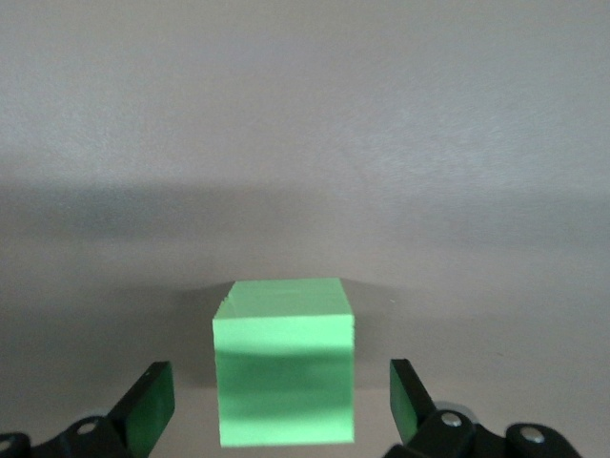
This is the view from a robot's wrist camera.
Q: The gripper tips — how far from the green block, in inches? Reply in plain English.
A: roughly 0.2 inches
